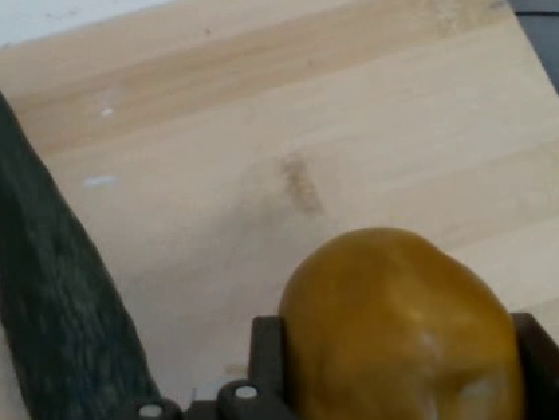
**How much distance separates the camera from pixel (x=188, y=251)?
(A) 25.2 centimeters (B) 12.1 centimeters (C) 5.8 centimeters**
A

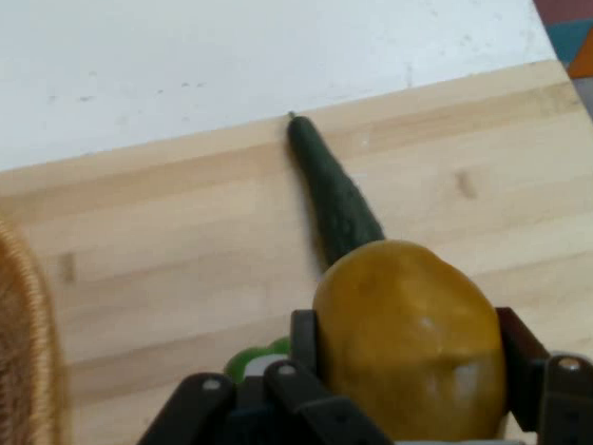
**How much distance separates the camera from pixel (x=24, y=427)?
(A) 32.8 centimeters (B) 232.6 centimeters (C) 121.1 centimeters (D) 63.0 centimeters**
A

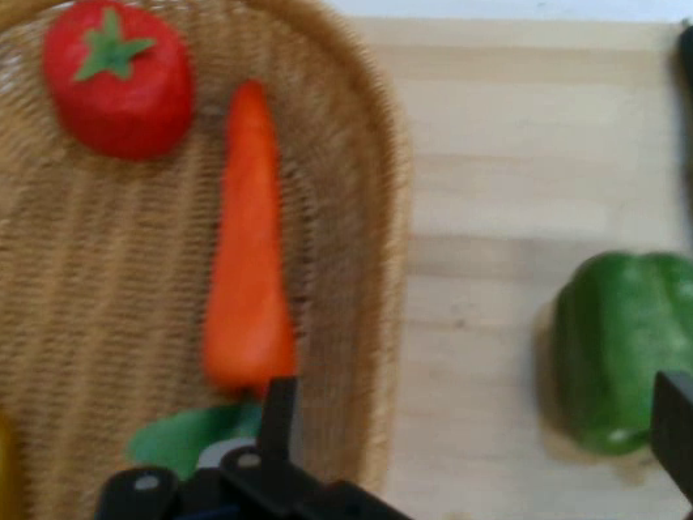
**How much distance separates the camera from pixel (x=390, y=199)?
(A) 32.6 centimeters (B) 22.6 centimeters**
A

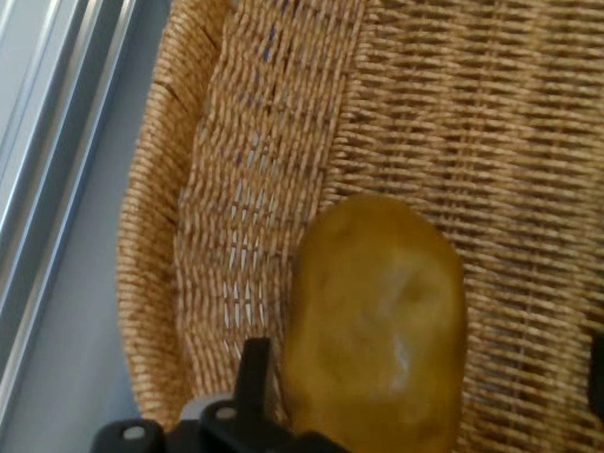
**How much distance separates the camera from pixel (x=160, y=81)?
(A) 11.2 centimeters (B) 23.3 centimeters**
B

